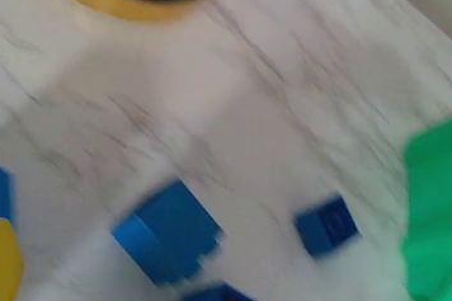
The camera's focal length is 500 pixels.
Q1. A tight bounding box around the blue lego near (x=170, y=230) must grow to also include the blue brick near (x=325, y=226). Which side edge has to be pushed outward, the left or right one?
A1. right

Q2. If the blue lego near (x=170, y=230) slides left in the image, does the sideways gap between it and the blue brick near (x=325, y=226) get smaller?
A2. no

